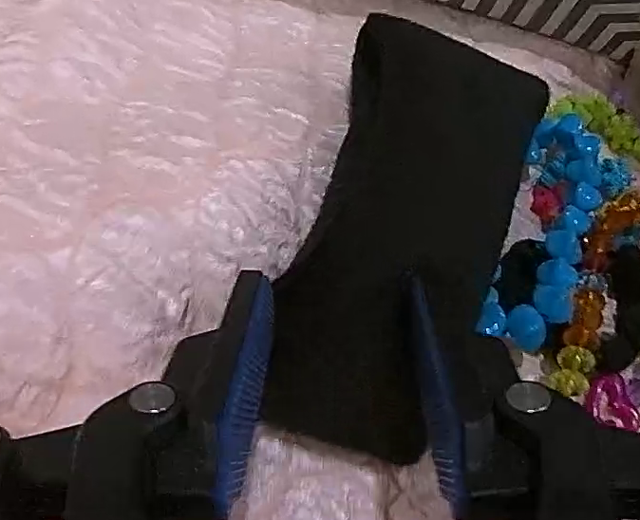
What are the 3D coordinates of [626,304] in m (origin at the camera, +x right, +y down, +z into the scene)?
(0.084, 0.016, 0.147)

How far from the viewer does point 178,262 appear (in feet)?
0.458

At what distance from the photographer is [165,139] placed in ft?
0.495

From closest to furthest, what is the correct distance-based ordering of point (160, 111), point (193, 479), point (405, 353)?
point (193, 479) < point (405, 353) < point (160, 111)

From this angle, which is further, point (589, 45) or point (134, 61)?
point (589, 45)

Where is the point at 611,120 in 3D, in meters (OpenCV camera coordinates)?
(0.101, -0.045, 0.179)

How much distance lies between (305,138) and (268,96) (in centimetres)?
1.8

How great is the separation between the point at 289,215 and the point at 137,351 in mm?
52

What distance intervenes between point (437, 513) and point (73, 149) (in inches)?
5.09

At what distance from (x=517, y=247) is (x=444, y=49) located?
57mm

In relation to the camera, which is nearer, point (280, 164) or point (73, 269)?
point (73, 269)

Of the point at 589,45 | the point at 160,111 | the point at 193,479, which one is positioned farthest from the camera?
the point at 589,45

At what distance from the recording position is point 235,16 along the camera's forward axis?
176 mm

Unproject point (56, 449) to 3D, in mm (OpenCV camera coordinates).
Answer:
(-39, 30, 78)

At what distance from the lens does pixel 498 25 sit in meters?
0.186

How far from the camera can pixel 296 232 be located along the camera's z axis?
0.149m

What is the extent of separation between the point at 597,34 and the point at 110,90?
162mm

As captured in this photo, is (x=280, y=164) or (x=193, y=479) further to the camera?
(x=280, y=164)

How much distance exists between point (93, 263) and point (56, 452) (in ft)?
0.210

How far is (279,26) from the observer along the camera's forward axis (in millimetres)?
177

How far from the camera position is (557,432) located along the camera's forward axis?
7.3 cm

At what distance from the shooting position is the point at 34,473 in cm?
7.4

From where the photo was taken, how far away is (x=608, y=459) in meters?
0.073
